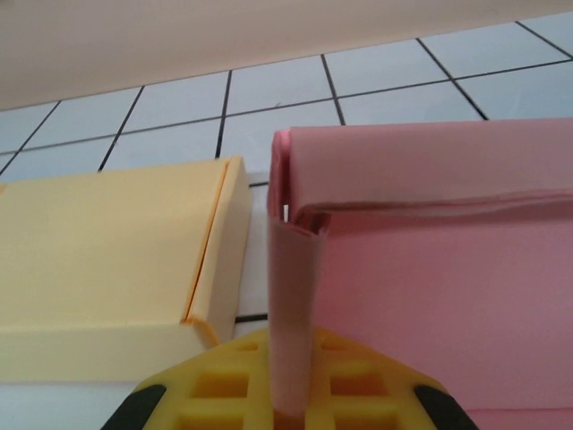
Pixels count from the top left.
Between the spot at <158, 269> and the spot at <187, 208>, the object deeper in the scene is the spot at <187, 208>.
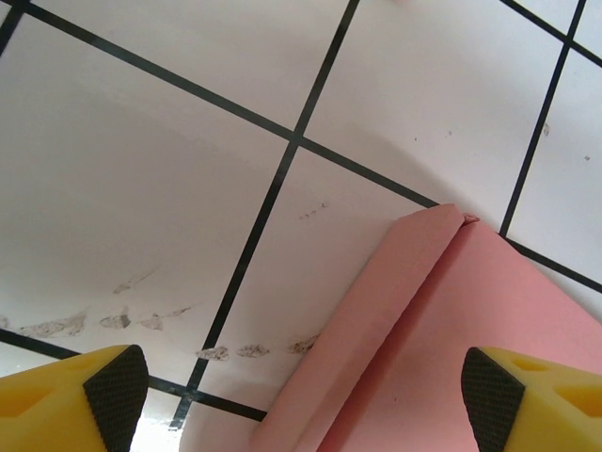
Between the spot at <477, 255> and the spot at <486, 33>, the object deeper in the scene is the spot at <486, 33>.
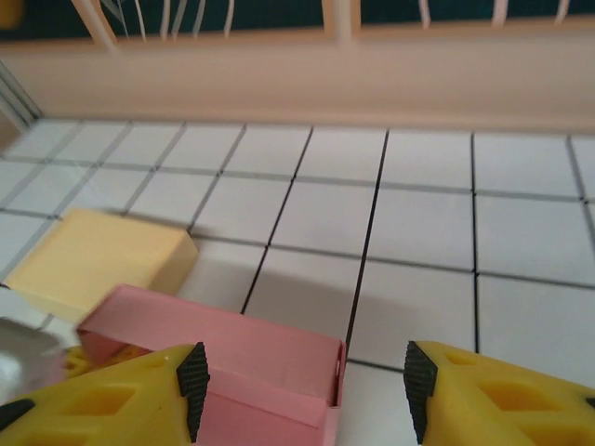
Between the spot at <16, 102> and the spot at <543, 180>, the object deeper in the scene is the spot at <16, 102>.
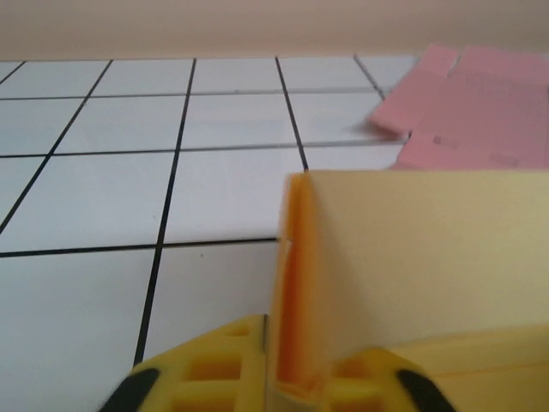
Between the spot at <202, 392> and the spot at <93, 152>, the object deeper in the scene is the spot at <93, 152>.
